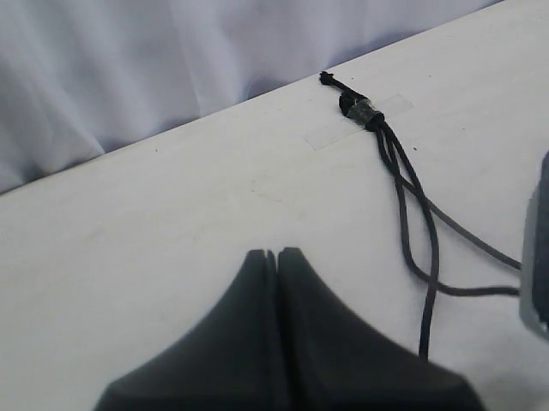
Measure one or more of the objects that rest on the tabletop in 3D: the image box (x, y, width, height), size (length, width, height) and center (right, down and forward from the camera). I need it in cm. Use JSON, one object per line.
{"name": "black cable", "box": [320, 72, 201, 287], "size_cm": [34.6, 10.4, 1.6], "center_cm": [14.1, -3.2, 45.0]}

